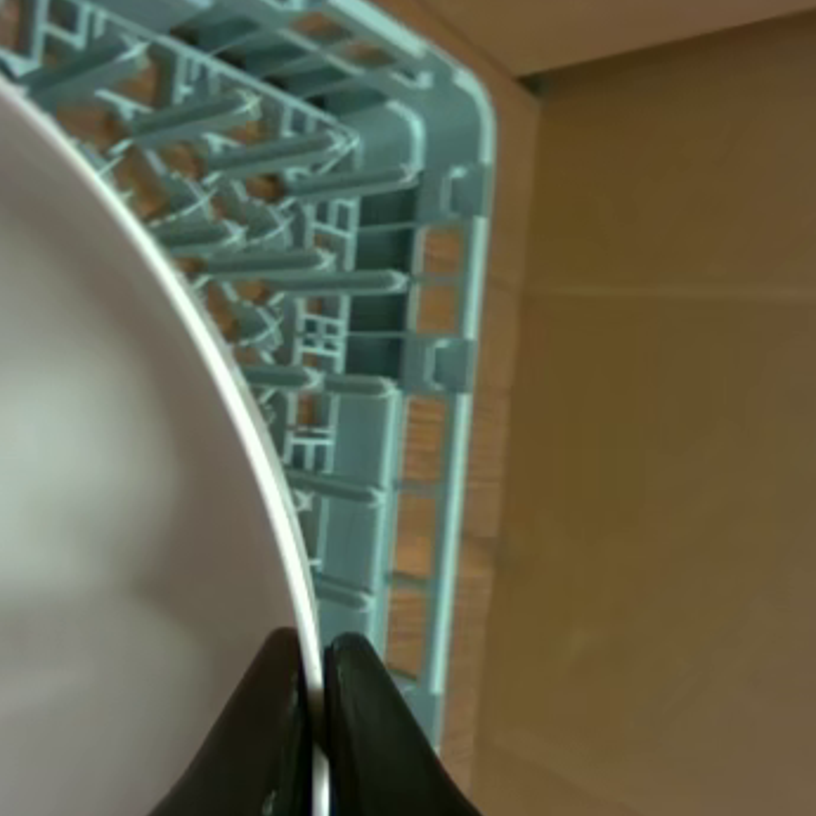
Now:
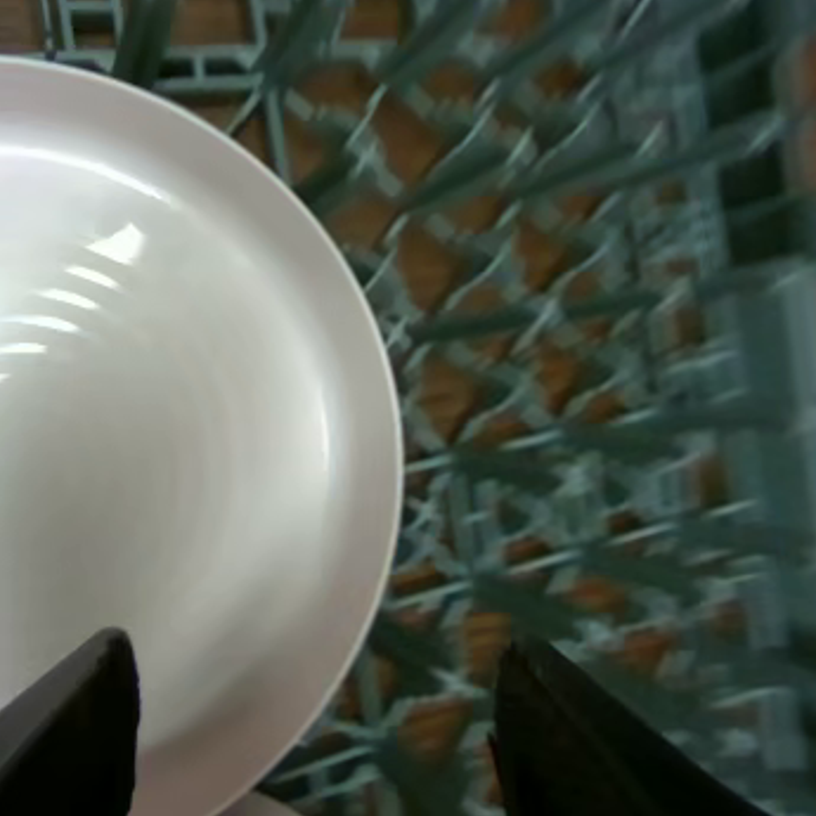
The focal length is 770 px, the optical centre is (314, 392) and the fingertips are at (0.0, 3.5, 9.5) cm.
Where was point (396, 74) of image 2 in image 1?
[142, 136]
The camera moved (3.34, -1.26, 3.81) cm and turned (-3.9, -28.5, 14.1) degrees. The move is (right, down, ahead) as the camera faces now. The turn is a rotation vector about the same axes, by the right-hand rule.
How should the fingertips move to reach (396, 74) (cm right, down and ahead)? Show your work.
Match in image 1: (142, 136)
Lens distortion: small
With the camera's turn undone = (142, 136) rotated by (3.9, 28.5, -14.1) degrees = (463, 80)
Parallax in x = 463 − 396 = 67 px
Pixels from centre = 463 − 314 = 149 px
Depth = (focal length × move right − pixels from centre × move ahead) / parallax = (770 × 3.34 − 149 × 3.81) / 67 = (2571.8 − 567.69) / 67 = 2004.11 / 67 = 29.9 cm
Right of the camera = (x − centre x) × depth / focal length = (396 − 314) × 29.9 / 770 = 3.2 cm
Down from the camera = (y − centre y) × depth / focal length = (74 − 392) × 29.9 / 770 = -12.3 cm
From the fingertips = (right, down, depth) − fingertips = (3.2, -12.3, 29.9) − (0.0, 3.5, 9.5) = (3.2, -15.8, 20.4) cm
Between the fingers? no
